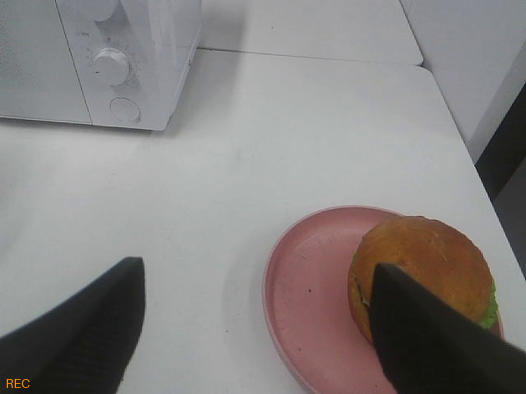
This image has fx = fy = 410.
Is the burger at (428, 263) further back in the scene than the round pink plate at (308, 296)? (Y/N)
N
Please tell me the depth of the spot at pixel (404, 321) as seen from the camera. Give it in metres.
0.103
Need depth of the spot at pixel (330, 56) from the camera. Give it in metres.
0.714
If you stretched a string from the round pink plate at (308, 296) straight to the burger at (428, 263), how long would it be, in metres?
0.124
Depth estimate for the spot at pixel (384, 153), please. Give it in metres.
0.543
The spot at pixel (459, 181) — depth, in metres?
0.514
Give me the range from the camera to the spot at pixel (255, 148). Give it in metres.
0.537
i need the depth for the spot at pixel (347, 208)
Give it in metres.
0.430
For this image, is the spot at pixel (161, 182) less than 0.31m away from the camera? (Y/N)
N
